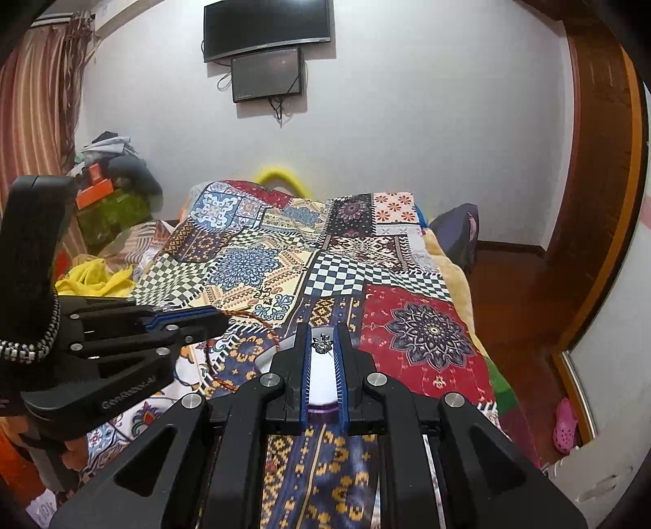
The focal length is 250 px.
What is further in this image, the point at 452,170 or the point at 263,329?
the point at 452,170

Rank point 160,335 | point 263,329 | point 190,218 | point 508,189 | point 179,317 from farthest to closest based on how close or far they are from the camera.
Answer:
1. point 508,189
2. point 190,218
3. point 263,329
4. point 179,317
5. point 160,335

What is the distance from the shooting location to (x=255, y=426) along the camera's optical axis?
0.056 meters

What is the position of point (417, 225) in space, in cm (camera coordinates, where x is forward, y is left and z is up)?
(66.6, -28.3, 12.5)

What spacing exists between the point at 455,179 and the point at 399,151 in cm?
39.4

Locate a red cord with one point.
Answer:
(247, 313)

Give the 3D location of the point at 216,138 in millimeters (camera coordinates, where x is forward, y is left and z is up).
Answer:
(1304, 615, 800)

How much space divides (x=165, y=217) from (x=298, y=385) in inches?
78.07

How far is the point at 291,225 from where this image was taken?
0.641 metres

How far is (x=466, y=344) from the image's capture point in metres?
0.260

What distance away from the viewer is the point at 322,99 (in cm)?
114.2

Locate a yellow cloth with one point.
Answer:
(94,277)

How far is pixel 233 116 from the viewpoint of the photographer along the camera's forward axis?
1223 millimetres

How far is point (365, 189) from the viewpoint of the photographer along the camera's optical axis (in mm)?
1417

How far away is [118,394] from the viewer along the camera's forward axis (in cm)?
6.7

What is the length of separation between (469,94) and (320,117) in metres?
0.901

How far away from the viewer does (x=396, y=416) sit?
58 millimetres

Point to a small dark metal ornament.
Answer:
(321, 345)

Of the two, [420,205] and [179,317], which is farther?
[420,205]

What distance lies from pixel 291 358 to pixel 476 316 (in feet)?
4.379
